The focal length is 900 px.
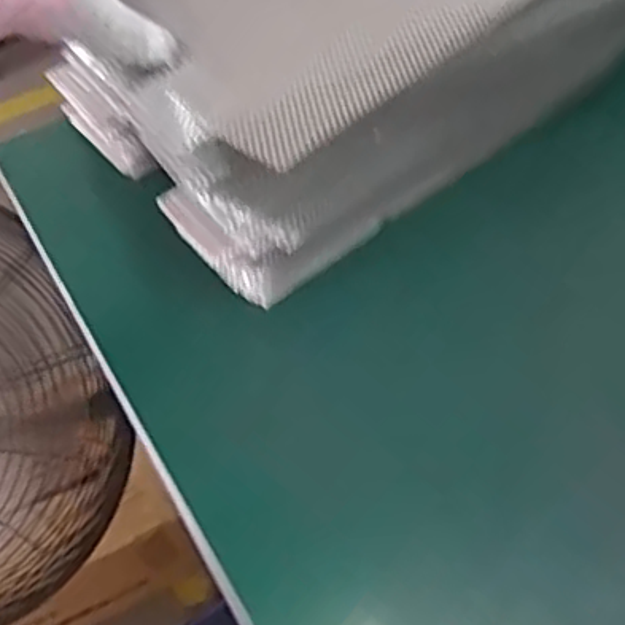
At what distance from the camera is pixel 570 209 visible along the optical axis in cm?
60.4

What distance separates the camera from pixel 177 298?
0.609 metres

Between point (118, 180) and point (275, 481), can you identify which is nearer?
point (275, 481)

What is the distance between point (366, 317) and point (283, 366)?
0.064 meters

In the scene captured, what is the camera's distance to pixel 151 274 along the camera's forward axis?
2.011 ft

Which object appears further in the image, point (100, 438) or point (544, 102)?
point (100, 438)

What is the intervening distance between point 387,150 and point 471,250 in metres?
0.106

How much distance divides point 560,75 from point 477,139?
0.242 ft

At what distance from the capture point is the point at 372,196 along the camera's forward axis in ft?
1.831

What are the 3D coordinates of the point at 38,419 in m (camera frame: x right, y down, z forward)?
(-0.257, 0.101, 0.845)

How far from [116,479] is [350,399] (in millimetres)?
395

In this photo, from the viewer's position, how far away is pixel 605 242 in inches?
23.47

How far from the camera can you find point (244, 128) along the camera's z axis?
487 mm

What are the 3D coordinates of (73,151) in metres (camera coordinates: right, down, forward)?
(-0.163, -0.109, 0.626)

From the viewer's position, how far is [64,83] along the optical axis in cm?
60.4

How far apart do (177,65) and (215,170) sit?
73mm

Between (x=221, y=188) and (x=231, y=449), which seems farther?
(x=231, y=449)

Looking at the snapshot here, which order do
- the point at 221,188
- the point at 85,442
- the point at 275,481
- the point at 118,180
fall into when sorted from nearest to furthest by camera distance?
the point at 221,188 < the point at 275,481 < the point at 118,180 < the point at 85,442

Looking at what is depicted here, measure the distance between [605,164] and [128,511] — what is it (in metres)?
0.563

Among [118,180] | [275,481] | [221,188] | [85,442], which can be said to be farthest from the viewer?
[85,442]

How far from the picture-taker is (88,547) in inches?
34.91

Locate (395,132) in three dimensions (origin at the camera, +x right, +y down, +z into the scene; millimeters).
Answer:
(47, -102, 526)

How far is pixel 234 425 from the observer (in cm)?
58.0
